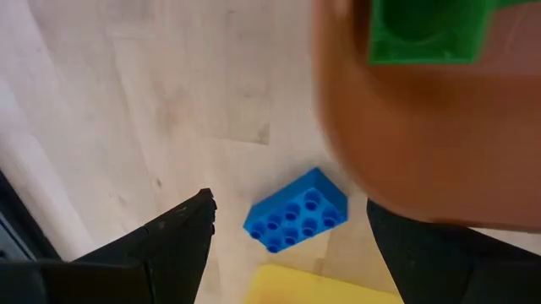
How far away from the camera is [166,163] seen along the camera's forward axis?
197 millimetres

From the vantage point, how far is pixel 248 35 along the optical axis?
13.3 centimetres

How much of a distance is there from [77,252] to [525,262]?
39.9 cm

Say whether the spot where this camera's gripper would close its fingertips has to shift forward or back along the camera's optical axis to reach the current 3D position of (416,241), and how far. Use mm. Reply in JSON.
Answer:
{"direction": "back", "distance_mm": 28}

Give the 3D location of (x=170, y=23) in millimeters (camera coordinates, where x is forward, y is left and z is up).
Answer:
(139, 52, 67)

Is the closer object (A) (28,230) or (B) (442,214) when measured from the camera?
(B) (442,214)

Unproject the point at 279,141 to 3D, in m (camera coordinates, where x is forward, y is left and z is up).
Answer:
(0.163, -0.004, 0.008)

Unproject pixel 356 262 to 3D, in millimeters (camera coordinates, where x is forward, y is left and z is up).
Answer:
(205, -63, -81)

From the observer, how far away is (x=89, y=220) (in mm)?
271

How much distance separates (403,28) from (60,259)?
0.414m

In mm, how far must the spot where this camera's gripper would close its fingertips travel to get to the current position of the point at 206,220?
37

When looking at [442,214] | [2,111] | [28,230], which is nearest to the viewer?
[442,214]

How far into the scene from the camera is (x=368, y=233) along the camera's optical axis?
18.6cm

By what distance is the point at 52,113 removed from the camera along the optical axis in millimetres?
198

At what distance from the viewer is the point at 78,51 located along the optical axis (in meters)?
0.162

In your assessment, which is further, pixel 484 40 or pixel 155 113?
pixel 155 113

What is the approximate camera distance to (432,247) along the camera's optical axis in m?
0.074

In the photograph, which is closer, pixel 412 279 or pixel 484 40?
pixel 412 279

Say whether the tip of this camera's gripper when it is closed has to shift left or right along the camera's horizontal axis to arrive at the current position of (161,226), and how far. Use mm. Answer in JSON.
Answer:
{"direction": "left", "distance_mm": 40}

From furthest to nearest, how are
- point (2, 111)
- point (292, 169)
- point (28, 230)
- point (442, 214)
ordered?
point (28, 230), point (2, 111), point (292, 169), point (442, 214)

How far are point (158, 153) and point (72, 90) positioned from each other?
0.224 ft

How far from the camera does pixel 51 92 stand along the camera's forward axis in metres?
0.186

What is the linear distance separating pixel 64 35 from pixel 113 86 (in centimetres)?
3.7

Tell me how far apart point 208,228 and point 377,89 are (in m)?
0.096

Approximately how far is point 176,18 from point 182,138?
0.073 metres

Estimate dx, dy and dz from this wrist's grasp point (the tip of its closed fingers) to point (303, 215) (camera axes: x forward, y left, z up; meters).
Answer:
(0.053, -0.008, -0.017)

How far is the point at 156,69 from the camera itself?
0.512ft
